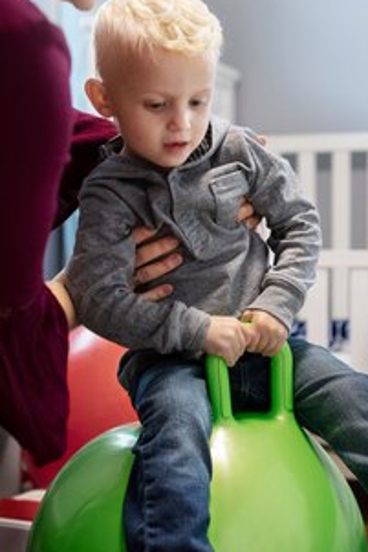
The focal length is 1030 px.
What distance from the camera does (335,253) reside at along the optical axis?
7.45 ft

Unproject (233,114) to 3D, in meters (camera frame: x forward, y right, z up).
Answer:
(3.19, 0.15, 0.50)

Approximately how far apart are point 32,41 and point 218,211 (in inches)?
19.0

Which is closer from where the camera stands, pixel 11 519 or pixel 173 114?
pixel 173 114

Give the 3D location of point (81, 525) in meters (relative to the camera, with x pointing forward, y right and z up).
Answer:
(1.14, -0.11, -0.27)

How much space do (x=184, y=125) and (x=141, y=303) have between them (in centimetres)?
20

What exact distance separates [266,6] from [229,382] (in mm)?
2112

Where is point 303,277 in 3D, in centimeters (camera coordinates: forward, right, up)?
(126, 15, 0)

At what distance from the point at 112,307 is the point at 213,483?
0.73 feet

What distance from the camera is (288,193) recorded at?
1.29 m

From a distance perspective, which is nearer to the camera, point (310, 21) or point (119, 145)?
point (119, 145)

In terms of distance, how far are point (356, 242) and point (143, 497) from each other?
2070 mm

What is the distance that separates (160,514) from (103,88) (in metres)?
0.48

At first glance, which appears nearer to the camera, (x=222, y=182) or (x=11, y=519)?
(x=222, y=182)

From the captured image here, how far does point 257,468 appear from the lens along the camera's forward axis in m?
1.13

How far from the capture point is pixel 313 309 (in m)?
2.24

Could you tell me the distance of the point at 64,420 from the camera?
3.30ft

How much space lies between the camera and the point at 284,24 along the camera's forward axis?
3.12 meters

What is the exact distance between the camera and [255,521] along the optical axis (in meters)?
1.09

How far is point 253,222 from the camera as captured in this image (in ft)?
4.26

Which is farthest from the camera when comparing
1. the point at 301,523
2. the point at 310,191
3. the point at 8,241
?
the point at 310,191

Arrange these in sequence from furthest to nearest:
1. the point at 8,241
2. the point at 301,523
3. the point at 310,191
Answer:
the point at 310,191, the point at 301,523, the point at 8,241

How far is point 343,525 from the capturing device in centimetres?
117
